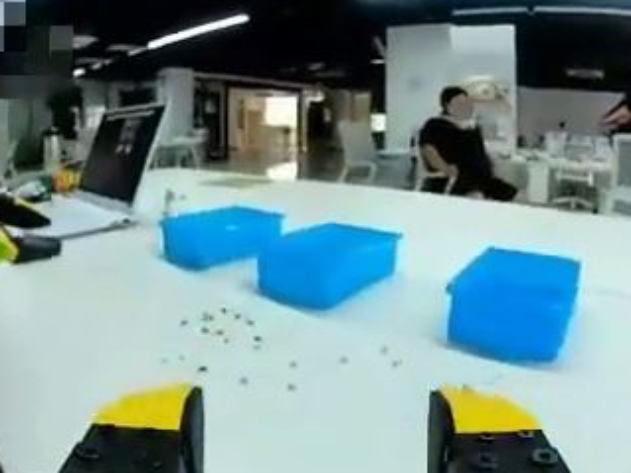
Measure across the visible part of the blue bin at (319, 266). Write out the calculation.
Actual span ≈ 16.1 cm
Opposite edges: (260, 257), (388, 275)
Span in pixels = √((388 − 260)² + (275 − 257)²) = 129 px
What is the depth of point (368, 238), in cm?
56.8
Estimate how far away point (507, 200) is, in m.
2.619
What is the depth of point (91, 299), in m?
0.422
